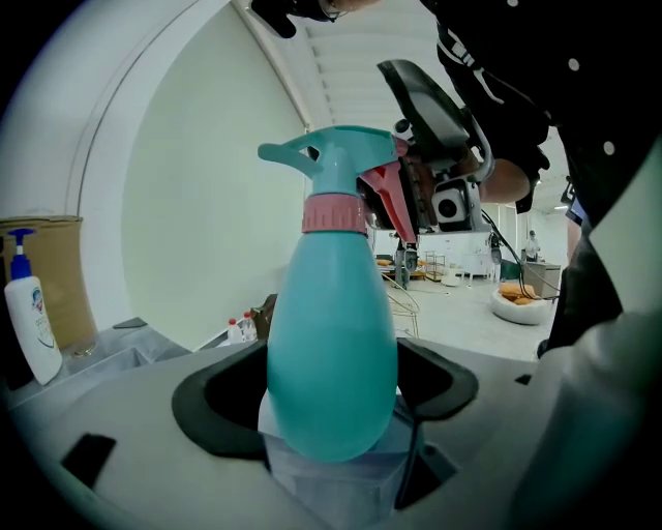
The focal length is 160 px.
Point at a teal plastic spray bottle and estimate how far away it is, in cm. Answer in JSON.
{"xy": [331, 351], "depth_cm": 7.1}
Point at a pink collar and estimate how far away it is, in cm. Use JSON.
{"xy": [333, 214], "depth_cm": 8.7}
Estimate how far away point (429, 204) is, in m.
0.129
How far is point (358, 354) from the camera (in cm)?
7.1
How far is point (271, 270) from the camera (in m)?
1.185
